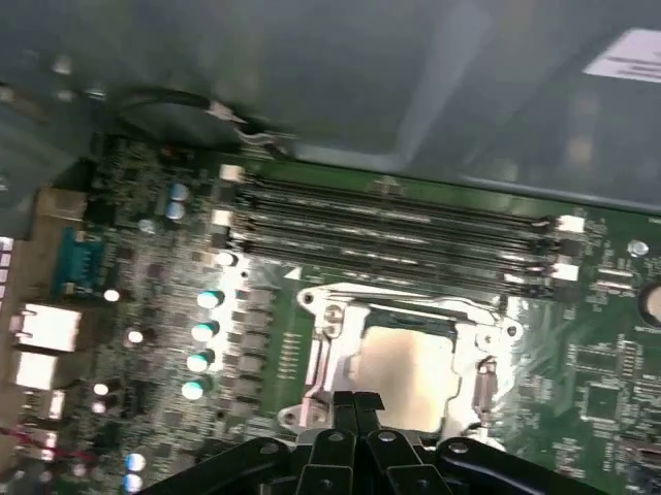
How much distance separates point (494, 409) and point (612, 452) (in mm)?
57

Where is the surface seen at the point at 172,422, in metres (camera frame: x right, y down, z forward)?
(-0.074, 0.080, 0.192)

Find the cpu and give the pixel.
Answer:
(404, 372)

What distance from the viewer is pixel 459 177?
18.8 cm

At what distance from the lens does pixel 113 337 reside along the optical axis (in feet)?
0.641

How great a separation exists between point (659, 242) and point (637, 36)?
0.152m

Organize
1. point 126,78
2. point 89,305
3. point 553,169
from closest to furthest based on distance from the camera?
point 126,78
point 553,169
point 89,305

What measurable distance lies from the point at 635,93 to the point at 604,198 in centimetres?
10.3

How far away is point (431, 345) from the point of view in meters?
0.183

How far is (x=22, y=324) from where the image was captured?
0.167 meters

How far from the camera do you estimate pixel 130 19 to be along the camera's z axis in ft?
0.334

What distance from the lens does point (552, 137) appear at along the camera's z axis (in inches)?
5.12

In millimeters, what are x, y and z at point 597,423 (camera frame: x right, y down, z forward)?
(124, 78, 186)

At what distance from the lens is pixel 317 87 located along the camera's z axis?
0.414ft

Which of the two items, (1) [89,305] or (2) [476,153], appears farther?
(1) [89,305]

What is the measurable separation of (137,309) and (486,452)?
0.535 feet

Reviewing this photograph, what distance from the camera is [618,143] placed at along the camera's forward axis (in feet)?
0.415

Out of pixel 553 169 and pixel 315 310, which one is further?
pixel 315 310
